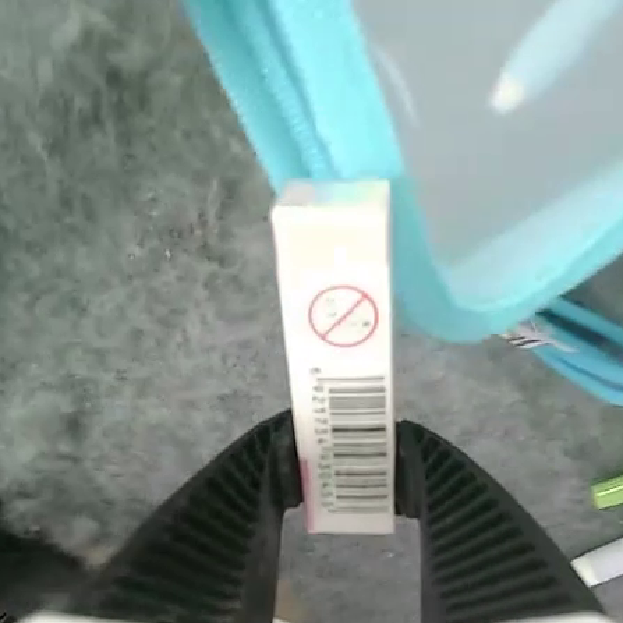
Hey, how wide's the eraser? Answer: 1.8 cm
What distance separates the eraser from the camera? Answer: 10.0 cm
